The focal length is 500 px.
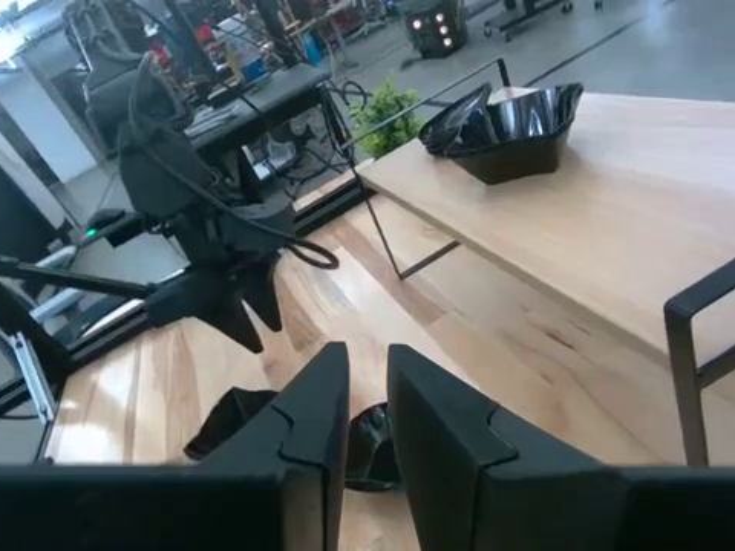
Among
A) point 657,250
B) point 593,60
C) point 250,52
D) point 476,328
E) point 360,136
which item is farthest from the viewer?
point 593,60

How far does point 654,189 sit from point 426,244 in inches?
14.09

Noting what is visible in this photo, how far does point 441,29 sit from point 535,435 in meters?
3.998

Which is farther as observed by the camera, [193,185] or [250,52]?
[250,52]

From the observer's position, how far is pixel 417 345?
1.649ft

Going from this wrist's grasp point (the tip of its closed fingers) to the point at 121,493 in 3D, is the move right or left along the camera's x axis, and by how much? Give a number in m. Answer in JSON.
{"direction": "left", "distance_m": 0.017}

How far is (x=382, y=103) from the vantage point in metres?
0.758

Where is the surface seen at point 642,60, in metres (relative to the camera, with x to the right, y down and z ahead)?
(1.392, -1.099, 2.637)

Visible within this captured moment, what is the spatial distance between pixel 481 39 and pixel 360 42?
0.930 m

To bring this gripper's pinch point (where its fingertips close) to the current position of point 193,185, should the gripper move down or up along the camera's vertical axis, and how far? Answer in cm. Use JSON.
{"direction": "up", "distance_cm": 9.1}

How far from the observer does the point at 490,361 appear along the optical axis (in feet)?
1.478

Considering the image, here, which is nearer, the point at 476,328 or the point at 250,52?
the point at 476,328

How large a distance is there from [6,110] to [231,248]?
3.994 metres

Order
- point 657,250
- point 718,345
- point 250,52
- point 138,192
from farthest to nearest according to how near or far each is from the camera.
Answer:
point 250,52 > point 138,192 > point 657,250 > point 718,345

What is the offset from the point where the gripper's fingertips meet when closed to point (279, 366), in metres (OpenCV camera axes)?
(-0.102, 0.086, 0.449)

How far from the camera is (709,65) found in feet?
7.616

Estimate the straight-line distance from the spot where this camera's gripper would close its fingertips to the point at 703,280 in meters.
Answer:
0.156

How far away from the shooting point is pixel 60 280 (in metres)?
0.698

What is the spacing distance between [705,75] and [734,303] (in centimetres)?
256.5

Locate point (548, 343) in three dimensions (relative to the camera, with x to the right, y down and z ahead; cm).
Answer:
(15.6, 5.9, 44.2)

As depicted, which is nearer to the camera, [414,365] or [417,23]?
[414,365]

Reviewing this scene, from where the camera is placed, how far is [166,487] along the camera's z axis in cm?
3.3

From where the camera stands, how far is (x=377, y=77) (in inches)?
144.55

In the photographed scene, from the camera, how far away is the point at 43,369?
0.724 m

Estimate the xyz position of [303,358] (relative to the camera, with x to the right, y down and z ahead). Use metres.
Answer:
(-0.074, 0.095, 0.555)

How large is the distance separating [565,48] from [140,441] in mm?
3453

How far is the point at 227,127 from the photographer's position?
112.8 centimetres
